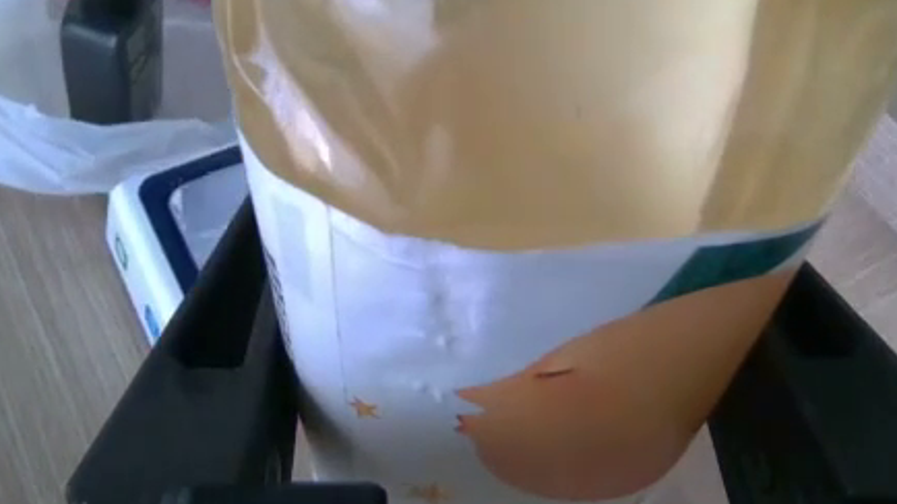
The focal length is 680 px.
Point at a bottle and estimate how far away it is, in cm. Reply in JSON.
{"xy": [110, 32], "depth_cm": 35.6}
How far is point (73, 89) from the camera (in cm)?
39.3
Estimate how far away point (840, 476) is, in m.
0.069
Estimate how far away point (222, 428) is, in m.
0.077
